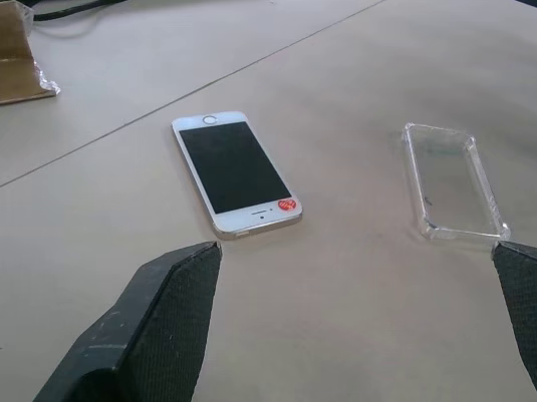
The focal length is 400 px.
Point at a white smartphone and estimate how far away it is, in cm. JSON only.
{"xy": [246, 195], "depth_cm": 25.0}
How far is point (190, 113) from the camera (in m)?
0.31
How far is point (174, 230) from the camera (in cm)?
22.7
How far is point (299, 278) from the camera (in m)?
0.22
